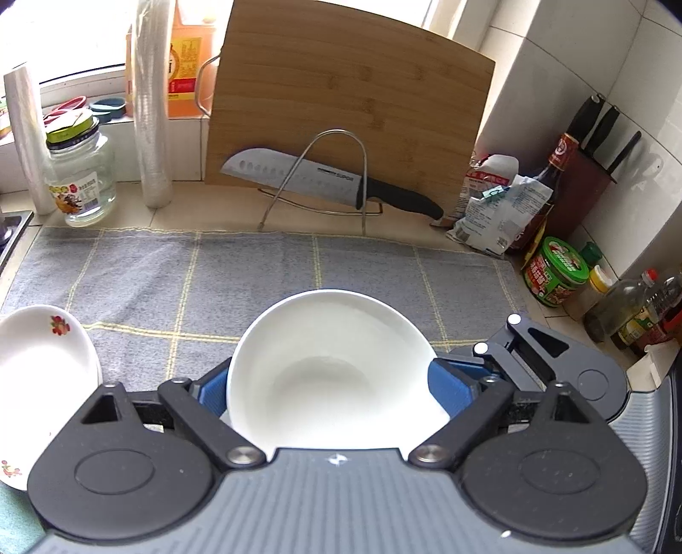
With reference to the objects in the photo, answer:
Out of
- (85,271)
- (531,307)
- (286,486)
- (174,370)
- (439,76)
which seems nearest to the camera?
(286,486)

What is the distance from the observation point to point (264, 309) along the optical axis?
0.334m

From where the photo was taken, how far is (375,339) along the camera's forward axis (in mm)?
166

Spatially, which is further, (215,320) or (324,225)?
(324,225)

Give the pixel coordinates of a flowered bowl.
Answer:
[37,361]

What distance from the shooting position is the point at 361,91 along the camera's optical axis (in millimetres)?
331

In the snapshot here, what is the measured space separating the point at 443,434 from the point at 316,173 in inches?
13.97

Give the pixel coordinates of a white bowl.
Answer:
(332, 375)

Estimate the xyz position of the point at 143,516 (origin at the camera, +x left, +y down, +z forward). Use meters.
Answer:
(0.031, 0.037, 0.033)

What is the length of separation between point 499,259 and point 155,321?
20.08 inches

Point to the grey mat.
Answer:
(255, 273)

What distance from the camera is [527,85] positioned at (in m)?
0.371

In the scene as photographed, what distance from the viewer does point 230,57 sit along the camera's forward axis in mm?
278

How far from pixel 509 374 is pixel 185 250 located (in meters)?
0.356

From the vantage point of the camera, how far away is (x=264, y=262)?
37.3 centimetres

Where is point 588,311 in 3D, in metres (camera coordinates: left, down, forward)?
(-0.463, 0.046, 0.450)

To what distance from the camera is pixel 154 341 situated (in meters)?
0.277

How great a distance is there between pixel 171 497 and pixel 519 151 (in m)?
0.618

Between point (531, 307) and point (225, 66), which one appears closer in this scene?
point (225, 66)

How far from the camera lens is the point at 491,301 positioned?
1.396 feet
